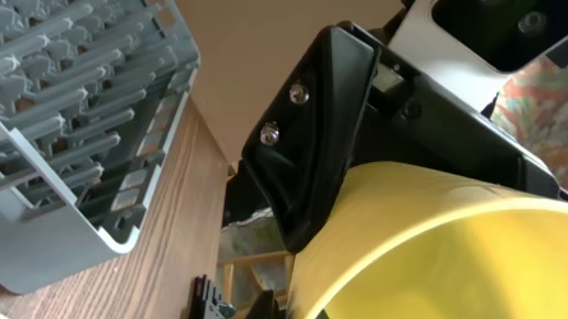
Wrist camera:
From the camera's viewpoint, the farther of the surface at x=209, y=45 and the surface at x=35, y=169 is the surface at x=209, y=45.
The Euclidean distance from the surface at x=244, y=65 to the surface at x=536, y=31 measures seven hundred sixty-one millimetres.
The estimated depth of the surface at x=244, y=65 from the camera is eight hundred seventy millimetres.
